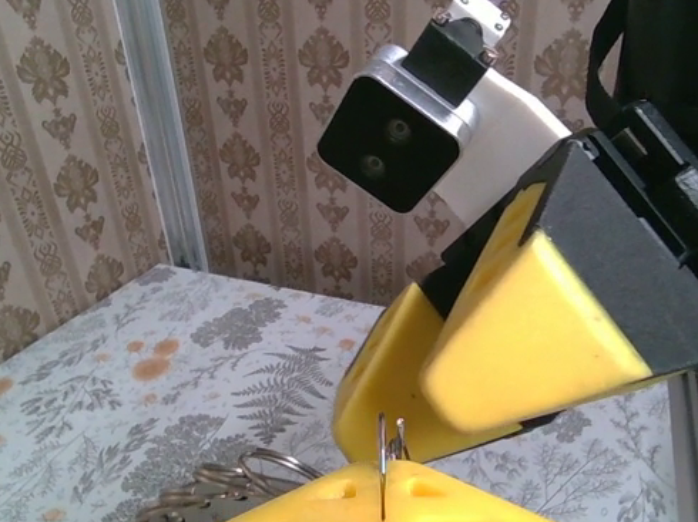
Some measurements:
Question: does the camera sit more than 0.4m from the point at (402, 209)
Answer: No.

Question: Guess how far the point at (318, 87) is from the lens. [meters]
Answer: 0.698

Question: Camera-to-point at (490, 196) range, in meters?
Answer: 0.190

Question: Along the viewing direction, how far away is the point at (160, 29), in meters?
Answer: 0.751

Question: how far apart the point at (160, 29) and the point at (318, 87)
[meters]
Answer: 0.235

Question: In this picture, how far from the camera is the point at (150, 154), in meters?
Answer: 0.820

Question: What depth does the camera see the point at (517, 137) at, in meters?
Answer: 0.179

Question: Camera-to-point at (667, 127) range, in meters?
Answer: 0.147

